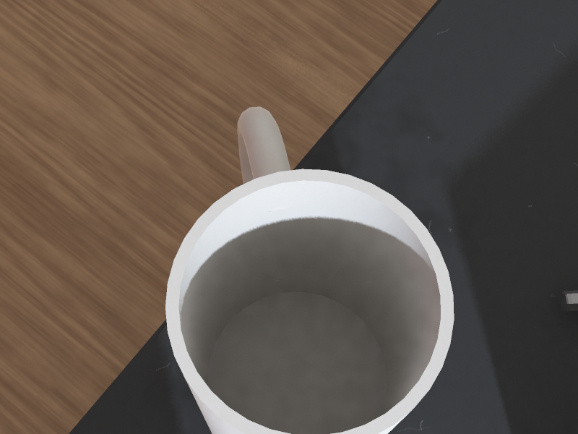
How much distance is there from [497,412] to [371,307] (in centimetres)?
5.8

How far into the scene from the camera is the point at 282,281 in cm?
28.6

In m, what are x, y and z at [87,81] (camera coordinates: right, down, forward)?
(-0.234, -0.157, 1.018)

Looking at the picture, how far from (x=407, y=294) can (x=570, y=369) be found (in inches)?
3.70

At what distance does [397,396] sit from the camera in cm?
24.9

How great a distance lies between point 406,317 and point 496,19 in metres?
0.15

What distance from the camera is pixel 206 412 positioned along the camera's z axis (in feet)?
0.68

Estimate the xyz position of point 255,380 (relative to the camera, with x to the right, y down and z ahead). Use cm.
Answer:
(-1.1, 5.4, 28.9)

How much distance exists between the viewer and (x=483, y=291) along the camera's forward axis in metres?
0.31

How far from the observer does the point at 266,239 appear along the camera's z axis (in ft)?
0.80

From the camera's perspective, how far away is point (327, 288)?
0.954 feet

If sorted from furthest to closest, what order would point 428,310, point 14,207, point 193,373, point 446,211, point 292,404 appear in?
point 14,207, point 446,211, point 292,404, point 428,310, point 193,373

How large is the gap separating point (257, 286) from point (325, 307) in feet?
0.09

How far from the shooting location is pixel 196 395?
0.19 metres

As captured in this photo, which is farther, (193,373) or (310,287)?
(310,287)

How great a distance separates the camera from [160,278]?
93.7 centimetres

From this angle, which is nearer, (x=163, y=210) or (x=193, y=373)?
(x=193, y=373)

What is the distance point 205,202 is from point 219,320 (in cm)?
69.5

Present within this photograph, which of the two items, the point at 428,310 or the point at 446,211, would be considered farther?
the point at 446,211

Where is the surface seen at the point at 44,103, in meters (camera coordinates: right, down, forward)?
(-0.281, -0.130, 1.007)

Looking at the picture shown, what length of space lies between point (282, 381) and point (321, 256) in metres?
0.05

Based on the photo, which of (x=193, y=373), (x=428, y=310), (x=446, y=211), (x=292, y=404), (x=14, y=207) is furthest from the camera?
(x=14, y=207)

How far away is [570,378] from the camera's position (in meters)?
0.30
